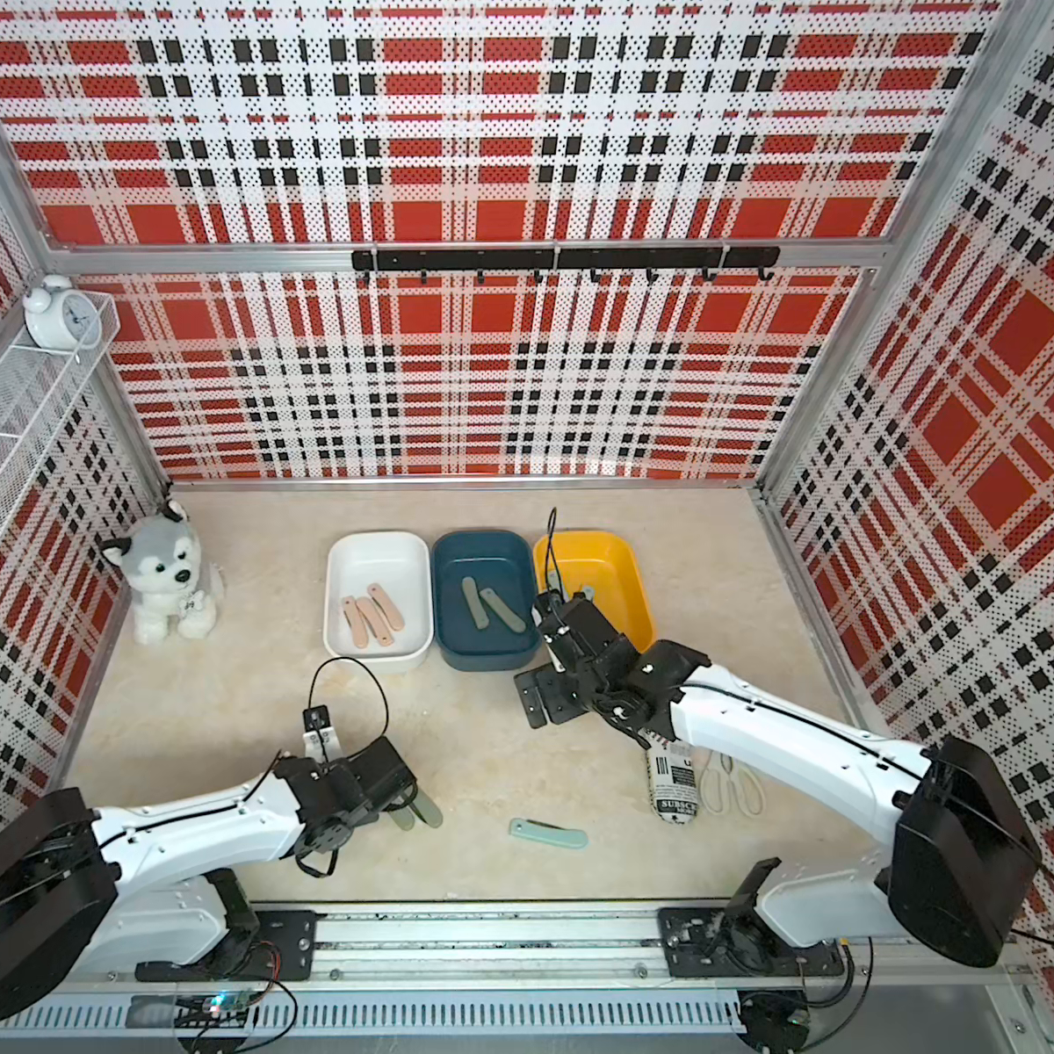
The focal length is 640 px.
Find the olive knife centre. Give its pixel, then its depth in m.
(470, 587), 1.076 m
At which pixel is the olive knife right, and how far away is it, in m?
(516, 623), 1.032 m
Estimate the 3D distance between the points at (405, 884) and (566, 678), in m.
0.333
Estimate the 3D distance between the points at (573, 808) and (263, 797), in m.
0.457
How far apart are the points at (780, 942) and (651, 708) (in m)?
0.287
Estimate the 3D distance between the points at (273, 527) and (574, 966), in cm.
81.3
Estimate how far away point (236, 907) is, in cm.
65.8
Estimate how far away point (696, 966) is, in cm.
73.2
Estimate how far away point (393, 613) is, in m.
1.060
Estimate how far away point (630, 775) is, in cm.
88.6
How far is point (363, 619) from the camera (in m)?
1.036
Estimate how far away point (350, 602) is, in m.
1.055
